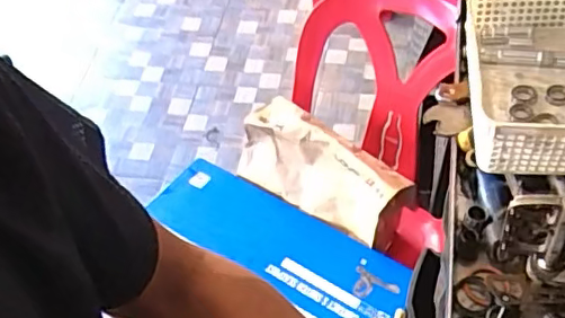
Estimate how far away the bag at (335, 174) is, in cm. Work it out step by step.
Edge pixels: (243, 121), (400, 208)
True span ≈ 31.9 cm
Apparent span = √((400 − 243)² + (208 − 121)²) = 179 px
Focal length ≈ 640 px
Depth = focal length × true span ÷ apparent span = 640 × 31.9 ÷ 179 = 114.1 cm
